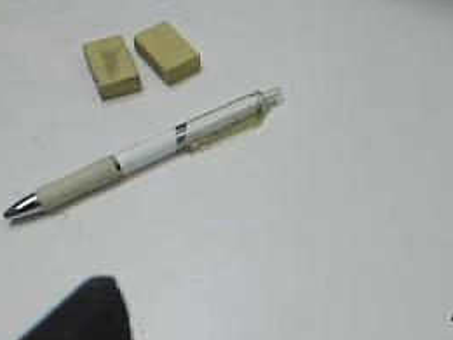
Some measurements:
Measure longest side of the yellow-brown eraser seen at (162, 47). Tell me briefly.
In real life, the yellow-brown eraser seen at (162, 47) is about 3.4 cm long.

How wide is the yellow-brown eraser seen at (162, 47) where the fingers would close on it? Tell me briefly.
Measured across, the yellow-brown eraser seen at (162, 47) comes to 2.4 cm.

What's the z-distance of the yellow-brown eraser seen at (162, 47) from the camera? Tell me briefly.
In camera coordinates, the yellow-brown eraser seen at (162, 47) has a depth of 45.1 cm.

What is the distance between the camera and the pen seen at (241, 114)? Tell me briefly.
Seen from the camera, the pen seen at (241, 114) lies at a depth of 43.6 cm.

